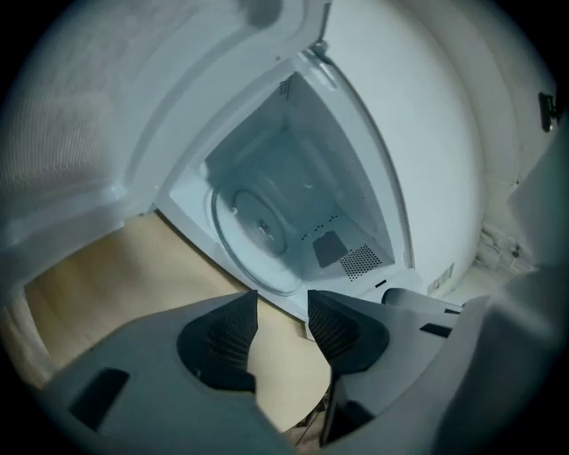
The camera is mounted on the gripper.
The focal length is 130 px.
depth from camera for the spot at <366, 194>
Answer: Approximately 0.15 m
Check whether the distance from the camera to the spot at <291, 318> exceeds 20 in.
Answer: Nope
